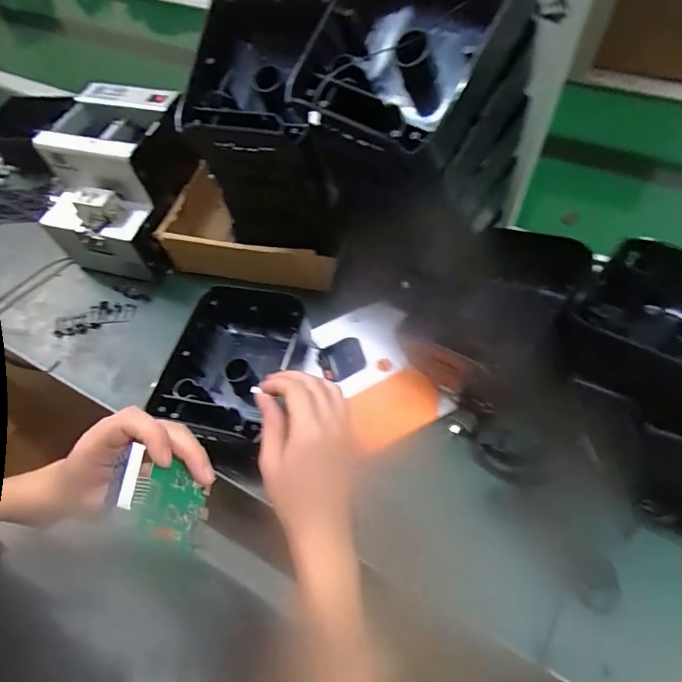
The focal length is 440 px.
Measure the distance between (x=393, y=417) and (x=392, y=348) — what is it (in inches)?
3.01

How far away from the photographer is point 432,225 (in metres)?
0.45

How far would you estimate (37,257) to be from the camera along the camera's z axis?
0.60 metres

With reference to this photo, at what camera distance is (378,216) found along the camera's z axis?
0.45 meters

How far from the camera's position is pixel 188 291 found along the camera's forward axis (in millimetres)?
542

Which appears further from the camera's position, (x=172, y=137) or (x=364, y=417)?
(x=172, y=137)

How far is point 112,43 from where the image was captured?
3.288 ft

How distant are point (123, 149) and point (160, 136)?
0.06m

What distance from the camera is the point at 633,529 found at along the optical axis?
0.36 m

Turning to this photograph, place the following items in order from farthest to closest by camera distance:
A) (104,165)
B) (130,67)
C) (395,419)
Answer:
(130,67) → (104,165) → (395,419)

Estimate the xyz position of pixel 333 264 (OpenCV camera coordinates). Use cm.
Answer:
(-0.8, -8.6, 49.7)

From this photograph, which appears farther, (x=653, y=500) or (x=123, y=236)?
(x=123, y=236)

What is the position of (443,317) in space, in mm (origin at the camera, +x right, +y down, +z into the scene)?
(109, -25, 470)

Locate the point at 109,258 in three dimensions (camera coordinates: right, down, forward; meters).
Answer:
(-0.282, -0.100, 0.538)

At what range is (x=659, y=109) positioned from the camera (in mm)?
709

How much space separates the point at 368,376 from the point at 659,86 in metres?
0.75

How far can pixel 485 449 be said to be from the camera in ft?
1.28

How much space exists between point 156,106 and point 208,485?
441mm

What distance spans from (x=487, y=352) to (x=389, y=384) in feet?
0.34

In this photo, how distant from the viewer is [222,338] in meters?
0.49

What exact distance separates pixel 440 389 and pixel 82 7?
5.351 feet

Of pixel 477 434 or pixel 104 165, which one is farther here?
pixel 104 165

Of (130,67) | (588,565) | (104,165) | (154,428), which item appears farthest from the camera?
(130,67)
